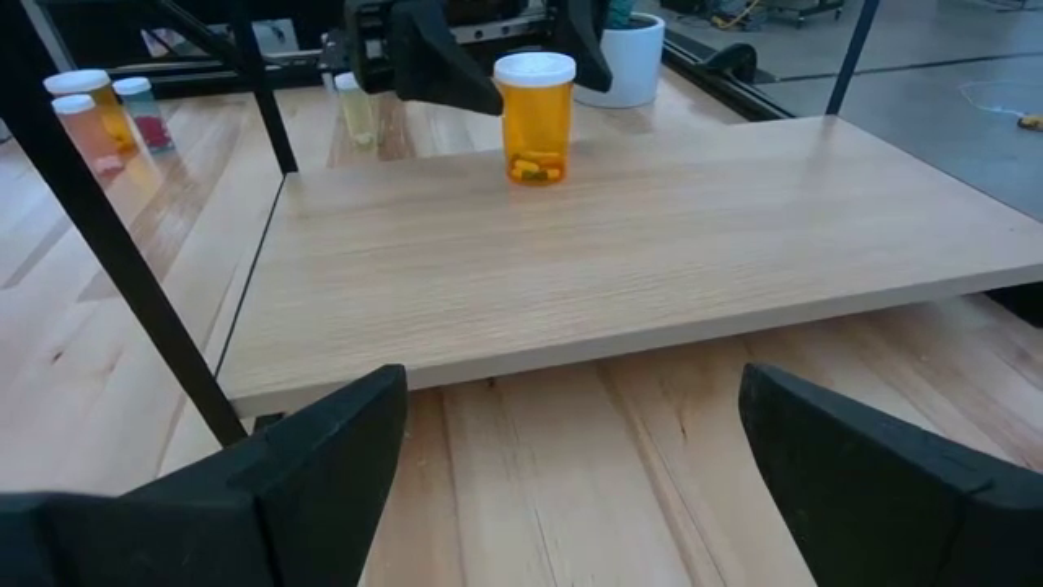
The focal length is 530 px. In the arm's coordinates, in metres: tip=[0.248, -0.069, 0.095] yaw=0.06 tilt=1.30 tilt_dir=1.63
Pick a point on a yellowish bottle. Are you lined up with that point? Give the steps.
Yellowish bottle: pixel (533, 74)
Going straight down, the gripper lands: below the image
Error right in the image ≈ -0.006 m
Error up in the image ≈ 0.246 m
Image right, in the arm's axes = (cos(yaw), sin(yaw)) = (cos(0.06), sin(0.06)) = (0.998, 0.060)
Image up, in the arm's axes = (-sin(yaw), cos(yaw)) = (-0.060, 0.998)
Move = error right * image right + error up * image up = -0.006 * (0.998, 0.060) + 0.246 * (-0.060, 0.998) = (-0.021, 0.245) m
Target = tip + move = (0.248, -0.069) + (-0.021, 0.245) = (0.227, 0.176) m
Length of the move = sqrt((-0.021)^2 + 0.245^2) = 0.246 m
Lined up (within 0.02 m)? 0.246 >= 0.02, so no
